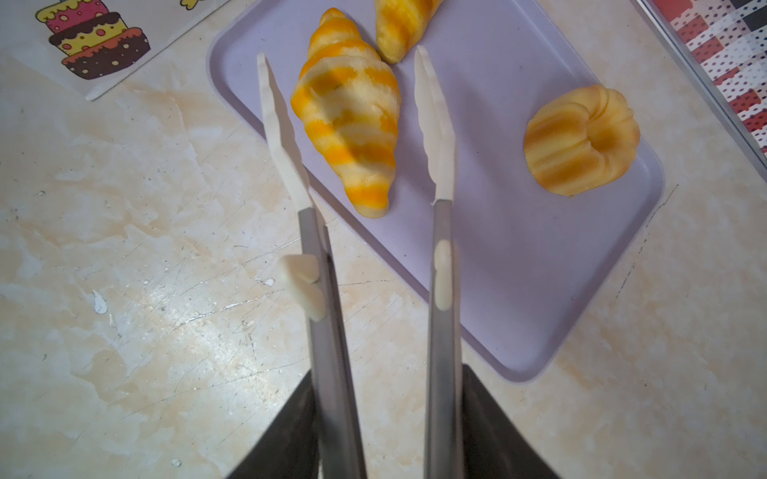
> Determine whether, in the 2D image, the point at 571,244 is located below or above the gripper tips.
above
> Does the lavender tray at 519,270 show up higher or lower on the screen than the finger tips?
higher
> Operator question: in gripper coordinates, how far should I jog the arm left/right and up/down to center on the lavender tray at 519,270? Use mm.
right by 127 millimeters and down by 57 millimeters
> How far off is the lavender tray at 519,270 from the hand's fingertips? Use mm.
roughly 210 millimeters
